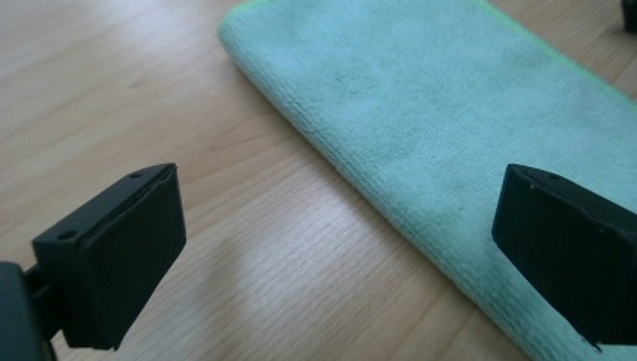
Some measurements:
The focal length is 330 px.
[request] Tell me if the surface at x=589, y=250 is nearer to the camera than 9 centimetres.
[reply] yep
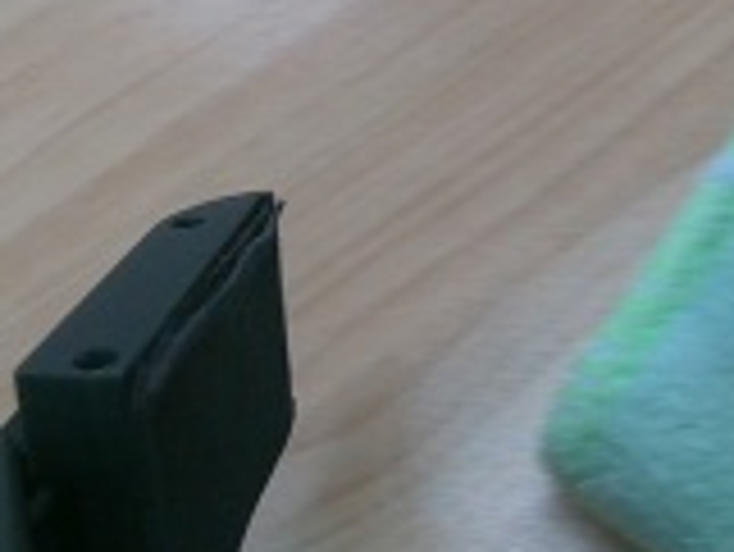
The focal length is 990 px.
[request] Tell me if the surface at x=175, y=161 is nearer to the camera than 6 centimetres.
[reply] nope
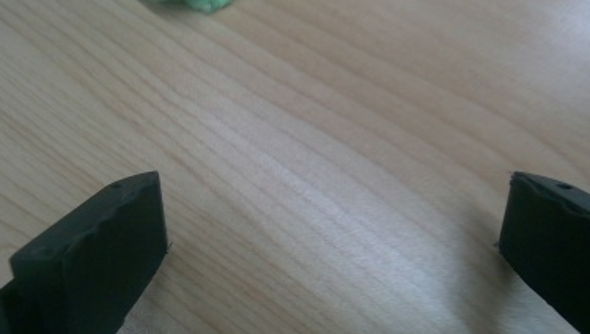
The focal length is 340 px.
[request] Tell me if the surface at x=531, y=70 is nearer to the camera than 7 centimetres.
[reply] nope
